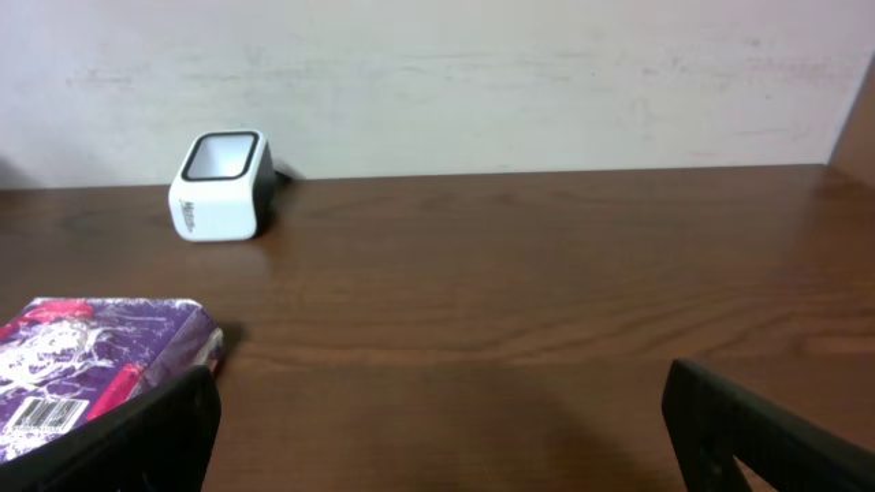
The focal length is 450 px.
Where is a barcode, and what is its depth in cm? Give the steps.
Location: (47, 416)
Opposite edges: (46, 433), (48, 400)
Size in the image = √((48 - 46)² + (433 - 400)²) = 33 px
Actual size ≈ 1.7 cm
Distance from the camera = focal length × actual size / size in the image = 450 × 1.7 / 33 = 23.2 cm
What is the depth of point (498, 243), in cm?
45.9
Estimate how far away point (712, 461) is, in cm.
8.2
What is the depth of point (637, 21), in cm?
52.0
